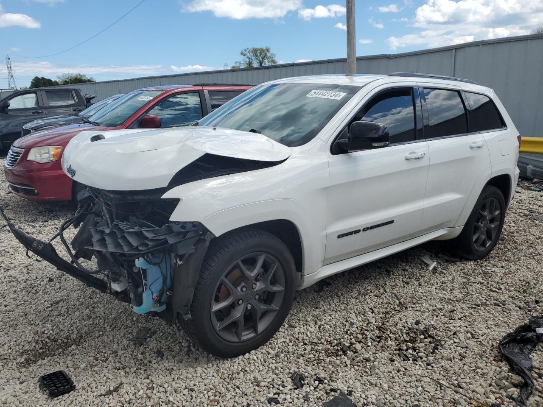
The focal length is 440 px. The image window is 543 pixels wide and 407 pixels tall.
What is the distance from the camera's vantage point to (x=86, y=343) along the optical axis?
10.2 feet

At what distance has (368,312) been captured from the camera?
354 cm

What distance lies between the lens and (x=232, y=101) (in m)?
4.15

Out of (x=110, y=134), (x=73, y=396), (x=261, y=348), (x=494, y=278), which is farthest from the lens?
(x=494, y=278)

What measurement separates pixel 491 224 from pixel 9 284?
4.81 meters

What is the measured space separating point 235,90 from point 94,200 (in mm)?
4146

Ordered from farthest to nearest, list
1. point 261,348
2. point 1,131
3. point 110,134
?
point 1,131
point 110,134
point 261,348

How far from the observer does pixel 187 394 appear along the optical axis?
258cm

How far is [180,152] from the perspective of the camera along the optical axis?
2590mm

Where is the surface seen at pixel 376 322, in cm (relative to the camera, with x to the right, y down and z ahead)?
(82, 93, 340)

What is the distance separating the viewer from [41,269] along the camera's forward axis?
4359mm

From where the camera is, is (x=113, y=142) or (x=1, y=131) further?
(x=1, y=131)

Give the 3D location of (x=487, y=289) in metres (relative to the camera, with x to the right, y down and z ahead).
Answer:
(1.97, 0.79, 3.96)

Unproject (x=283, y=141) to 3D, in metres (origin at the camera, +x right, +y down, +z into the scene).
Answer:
(0.09, -0.45, 3.13)

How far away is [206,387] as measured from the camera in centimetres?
264

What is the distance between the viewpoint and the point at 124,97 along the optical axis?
7.13 m

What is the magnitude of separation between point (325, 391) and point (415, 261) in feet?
7.68

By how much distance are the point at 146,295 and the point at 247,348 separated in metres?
0.80

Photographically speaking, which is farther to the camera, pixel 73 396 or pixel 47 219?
pixel 47 219

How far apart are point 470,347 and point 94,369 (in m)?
2.57

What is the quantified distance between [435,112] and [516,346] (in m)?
2.02

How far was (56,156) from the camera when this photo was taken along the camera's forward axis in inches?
227

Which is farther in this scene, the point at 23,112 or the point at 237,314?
the point at 23,112
